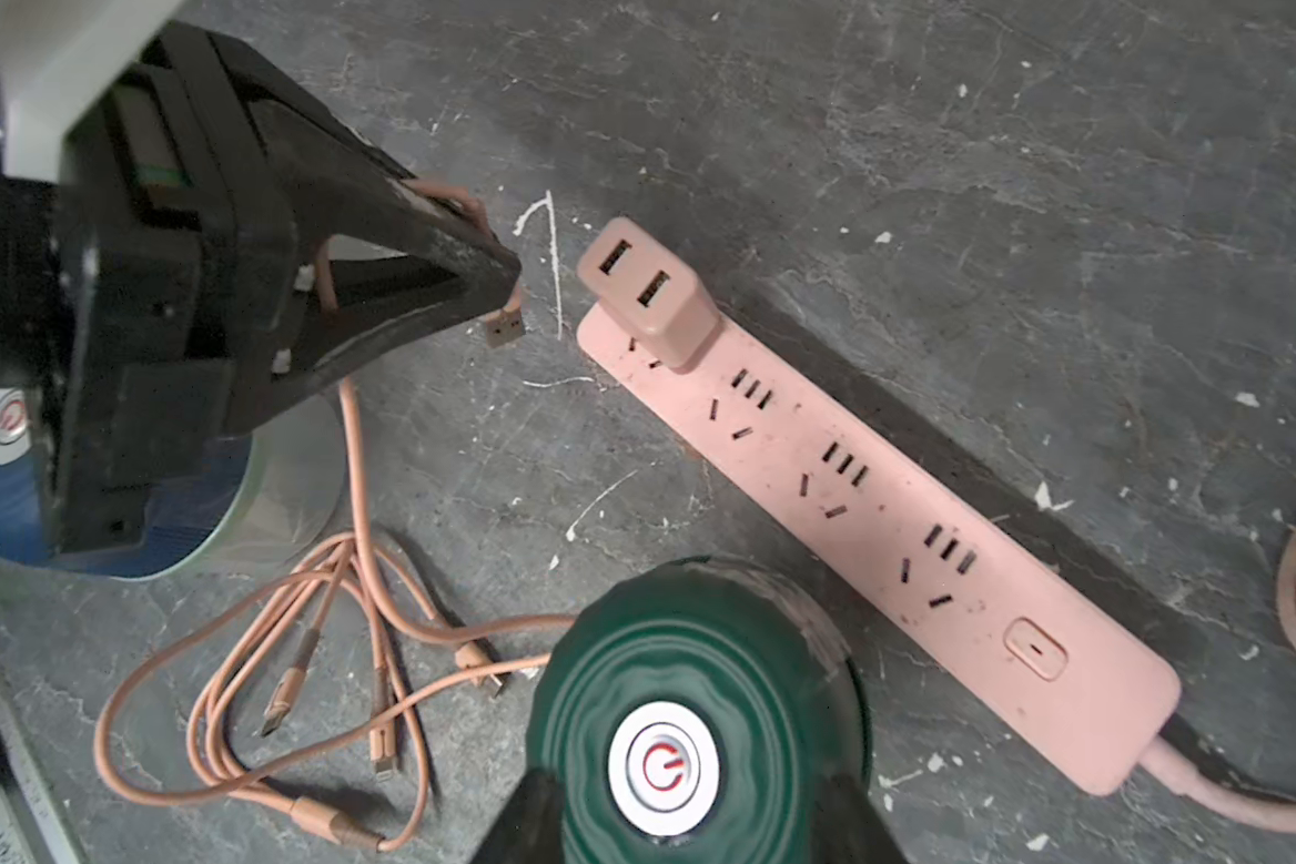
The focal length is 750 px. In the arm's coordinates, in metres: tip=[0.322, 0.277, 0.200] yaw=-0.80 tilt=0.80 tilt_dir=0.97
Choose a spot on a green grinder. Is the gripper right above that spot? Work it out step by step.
Green grinder: pixel (701, 710)
Spot straight below the gripper: (768, 731)
Error right in the image ≈ -0.015 m
Error up in the image ≈ 0.005 m
Image right, in the arm's axes = (cos(yaw), sin(yaw)) = (cos(-0.80), sin(-0.80)) = (0.697, -0.717)
Image up, in the arm's axes = (-sin(yaw), cos(yaw)) = (0.717, 0.697)
Move = error right × image right + error up × image up = -0.015 × (0.697, -0.717) + 0.005 × (0.717, 0.697) = (-0.007, 0.014) m
New position = tip + move = (0.322, 0.277) + (-0.007, 0.014) = (0.315, 0.291) m
Distance to move = √((-0.007)² + 0.014²) = 0.016 m
Lined up (within 0.02 m)? 0.016 < 0.02, so yes
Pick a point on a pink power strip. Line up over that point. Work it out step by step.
Pink power strip: pixel (1012, 631)
Spot straight below the gripper: (768, 731)
Error right in the image ≈ 0.068 m
Error up in the image ≈ 0.021 m
Image right, in the arm's axes = (cos(yaw), sin(yaw)) = (cos(-0.80), sin(-0.80)) = (0.697, -0.717)
Image up, in the arm's axes = (-sin(yaw), cos(yaw)) = (0.717, 0.697)
Move = error right × image right + error up × image up = 0.068 × (0.697, -0.717) + 0.021 × (0.717, 0.697) = (0.062, -0.034) m
New position = tip + move = (0.322, 0.277) + (0.062, -0.034) = (0.384, 0.243) m
Distance to move = √(0.062² + (-0.034)²) = 0.071 m
Lined up already (within 0.02 m)? 0.071 ≥ 0.02, so no
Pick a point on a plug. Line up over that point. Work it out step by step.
Plug: pixel (649, 288)
Spot straight below the gripper: (768, 731)
Error right in the image ≈ -0.040 m
Error up in the image ≈ 0.120 m
Image right, in the arm's axes = (cos(yaw), sin(yaw)) = (cos(-0.80), sin(-0.80)) = (0.697, -0.717)
Image up, in the arm's axes = (-sin(yaw), cos(yaw)) = (0.717, 0.697)
Move = error right × image right + error up × image up = -0.040 × (0.697, -0.717) + 0.120 × (0.717, 0.697) = (0.058, 0.112) m
New position = tip + move = (0.322, 0.277) + (0.058, 0.112) = (0.380, 0.389) m
Distance to move = √(0.058² + 0.112²) = 0.126 m
Lined up already (within 0.02 m)? 0.126 ≥ 0.02, so no
